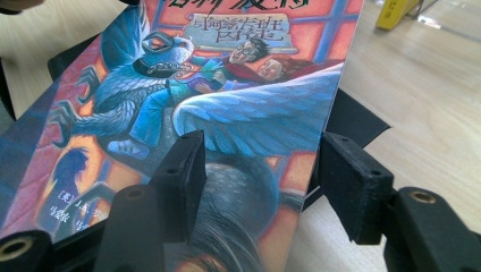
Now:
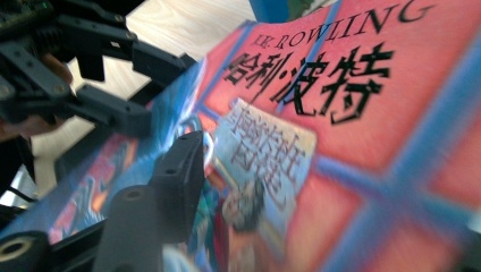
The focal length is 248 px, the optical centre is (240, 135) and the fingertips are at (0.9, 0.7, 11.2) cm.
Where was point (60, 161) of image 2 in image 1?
[56, 59]
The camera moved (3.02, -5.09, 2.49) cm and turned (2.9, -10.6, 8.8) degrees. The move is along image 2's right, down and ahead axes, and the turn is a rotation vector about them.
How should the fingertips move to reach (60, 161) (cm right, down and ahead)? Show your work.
Same point in image 1: (56, 59)
Lens distortion: small
With the camera's turn undone = (56, 59) rotated by (-2.9, 10.6, -8.8) degrees = (113, 102)
Parallax in y = 102 - 161 = -59 px
Pixels from centre = 102 - 135 = -33 px
Depth = (focal length · move down - pixels from centre · move ahead) / parallax = (248 · (-5.09) - (-33) · 2.49) / (-59) = (-1262.32 - (-82.17)) / (-59) = -1180.15 / (-59) = 20.0 cm
Right of the camera ≈ -14.7 cm
Down from the camera ≈ 2.1 cm
Offset = (right, down, depth) - fingertips = (-14.7, 2.1, 20.0) - (0.9, 0.7, 11.2) = (-15.6, 1.4, 8.8) cm
If I closed now, would that point be between the fingertips? no
